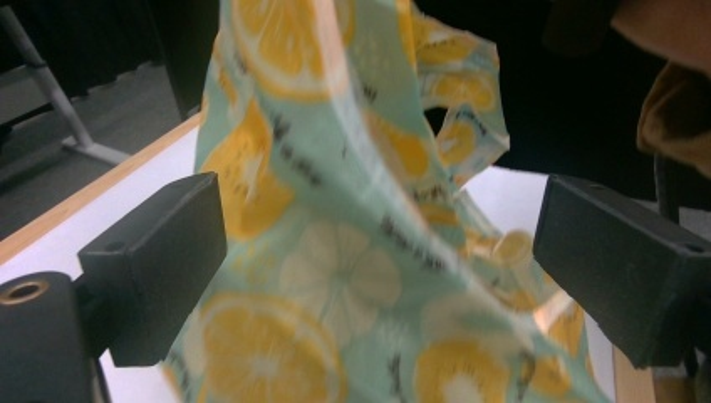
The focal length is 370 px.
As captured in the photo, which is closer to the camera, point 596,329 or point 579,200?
point 579,200

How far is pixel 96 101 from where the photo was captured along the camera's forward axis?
6.416ft

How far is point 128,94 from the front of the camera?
2.010 m

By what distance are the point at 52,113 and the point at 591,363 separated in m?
2.440

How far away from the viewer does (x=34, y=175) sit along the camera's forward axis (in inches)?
58.76

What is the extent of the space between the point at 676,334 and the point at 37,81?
189.1 centimetres

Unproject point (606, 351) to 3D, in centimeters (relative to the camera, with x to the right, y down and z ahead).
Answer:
(18.7, 11.2, 26.9)

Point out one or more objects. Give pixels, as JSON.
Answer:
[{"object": "bag cloth", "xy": [352, 252]}]

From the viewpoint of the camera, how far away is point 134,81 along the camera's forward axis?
2144 mm

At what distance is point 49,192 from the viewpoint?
141.6 centimetres

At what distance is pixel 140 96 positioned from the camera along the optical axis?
1.998 metres

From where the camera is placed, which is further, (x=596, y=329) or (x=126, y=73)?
(x=126, y=73)

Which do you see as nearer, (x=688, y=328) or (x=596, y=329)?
(x=688, y=328)

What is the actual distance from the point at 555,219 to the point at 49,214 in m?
0.494

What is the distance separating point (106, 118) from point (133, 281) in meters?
2.174

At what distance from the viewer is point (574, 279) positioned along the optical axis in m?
0.085

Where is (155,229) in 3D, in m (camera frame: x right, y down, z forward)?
(-0.038, 0.005, 0.069)

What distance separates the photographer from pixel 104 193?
0.406 metres
